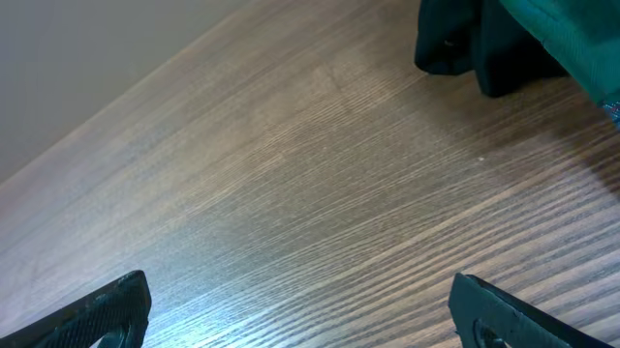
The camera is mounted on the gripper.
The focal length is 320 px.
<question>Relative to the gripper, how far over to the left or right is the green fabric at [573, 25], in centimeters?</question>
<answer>right: 12.0 centimeters</answer>
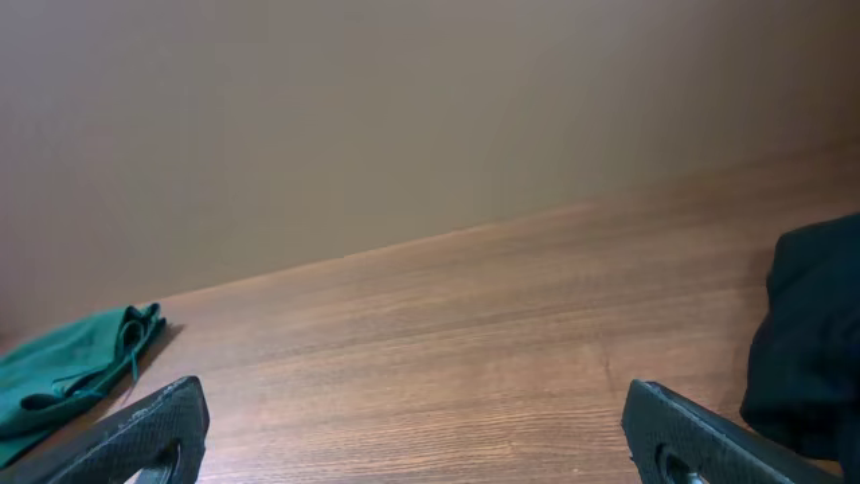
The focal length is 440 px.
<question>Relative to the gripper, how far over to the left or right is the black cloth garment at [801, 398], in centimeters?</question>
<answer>right: 19.8 centimeters</answer>
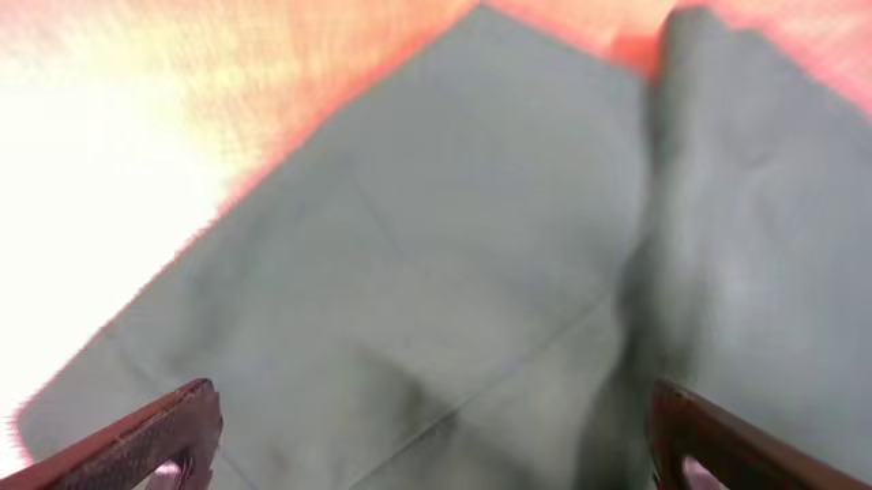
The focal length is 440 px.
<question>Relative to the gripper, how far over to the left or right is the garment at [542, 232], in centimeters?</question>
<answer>right: 5.0 centimeters</answer>
